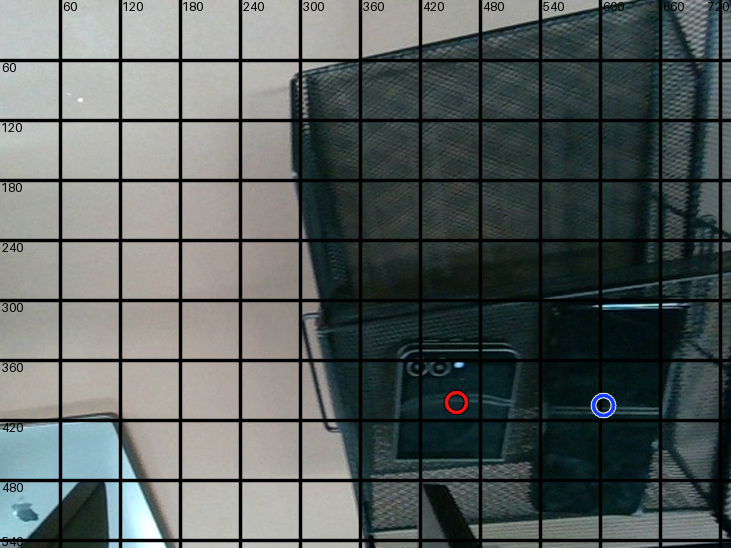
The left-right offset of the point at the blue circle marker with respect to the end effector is 0.197 meters to the right.
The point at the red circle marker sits 0.198 meters from the gripper's fingertips.
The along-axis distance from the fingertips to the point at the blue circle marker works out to 0.158 meters.
